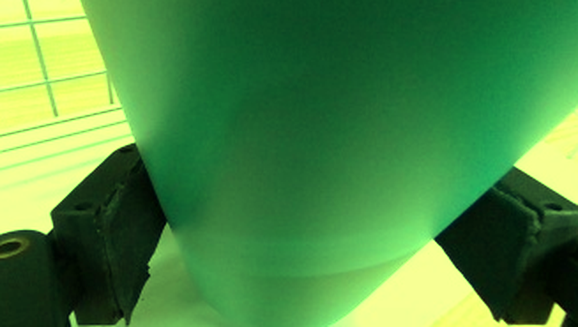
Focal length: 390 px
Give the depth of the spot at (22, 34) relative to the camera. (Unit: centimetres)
23.2
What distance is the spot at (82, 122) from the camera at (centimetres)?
17.9
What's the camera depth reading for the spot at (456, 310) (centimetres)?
16.0
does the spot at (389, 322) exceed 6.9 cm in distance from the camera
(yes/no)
yes
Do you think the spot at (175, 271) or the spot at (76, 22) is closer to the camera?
spot at (175, 271)
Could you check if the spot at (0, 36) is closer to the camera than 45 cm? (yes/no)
yes
